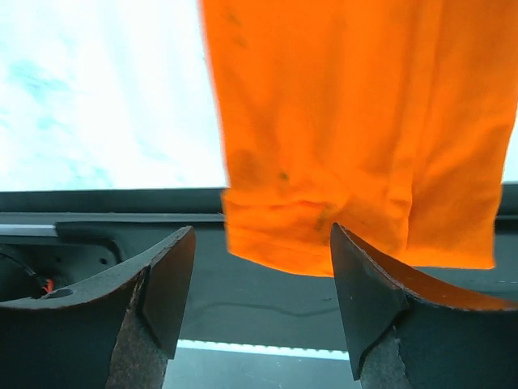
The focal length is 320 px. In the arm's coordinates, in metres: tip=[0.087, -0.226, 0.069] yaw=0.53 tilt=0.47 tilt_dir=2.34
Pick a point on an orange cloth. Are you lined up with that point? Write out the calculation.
Orange cloth: at (367, 111)
Spot straight below the gripper: (269, 196)
Error right in the image ≈ 0.052 m
Error up in the image ≈ 0.049 m
Image right, in the arm's axes = (cos(yaw), sin(yaw)) = (cos(0.53), sin(0.53)) = (0.863, 0.506)
Image up, in the arm's axes = (-sin(yaw), cos(yaw)) = (-0.506, 0.863)
Move = error right * image right + error up * image up = 0.052 * (0.863, 0.506) + 0.049 * (-0.506, 0.863) = (0.020, 0.069) m
Target = tip + move = (0.087, -0.226) + (0.020, 0.069) = (0.107, -0.157) m
Length of the move = sqrt(0.020^2 + 0.069^2) = 0.072 m
Lined up (within 0.02 m)? 0.072 >= 0.02, so no
